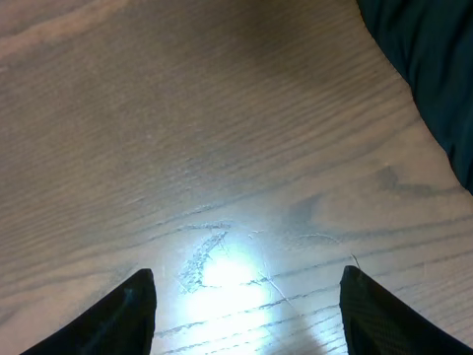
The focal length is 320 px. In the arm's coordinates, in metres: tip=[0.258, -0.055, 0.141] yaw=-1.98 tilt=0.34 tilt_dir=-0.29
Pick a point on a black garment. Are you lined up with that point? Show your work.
Black garment: pixel (472, 49)
Where the gripper would land: (255, 203)
Gap right in the image ≈ 0.150 m
Gap up in the image ≈ 0.112 m
Image right, in the arm's axes = (cos(yaw), sin(yaw)) = (cos(-1.98), sin(-1.98)) = (-0.398, -0.917)
Image up, in the arm's axes = (-sin(yaw), cos(yaw)) = (0.917, -0.398)
Move = gap right × image right + gap up × image up = 0.150 × (-0.398, -0.917) + 0.112 × (0.917, -0.398) = (0.043, -0.182) m
Goal = tip + move = (0.258, -0.055) + (0.043, -0.182) = (0.301, -0.237) m
Distance to move = √(0.043² + (-0.182)²) = 0.187 m
Lined up (within 0.02 m)? 0.187 ≥ 0.02, so no
